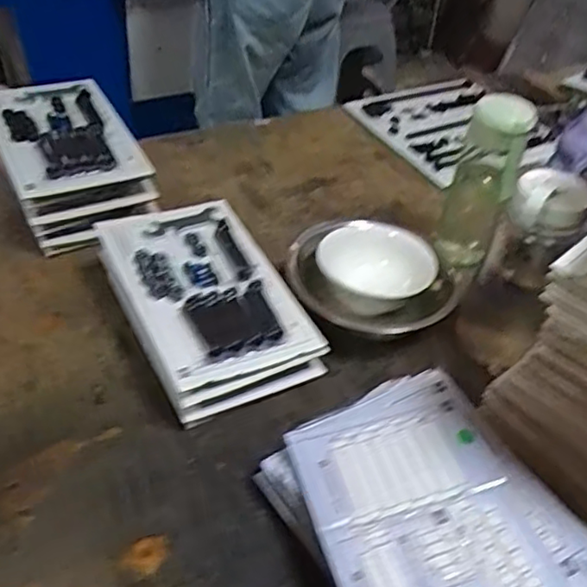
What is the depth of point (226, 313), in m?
0.614
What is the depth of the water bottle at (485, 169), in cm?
74.2
